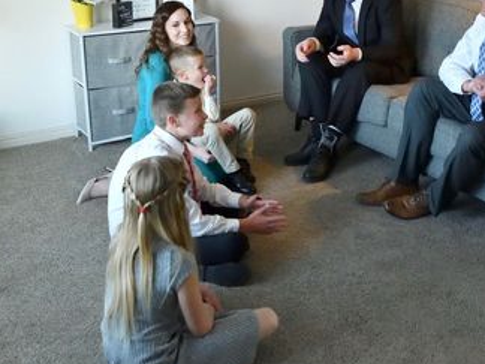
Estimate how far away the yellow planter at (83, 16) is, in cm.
387.7
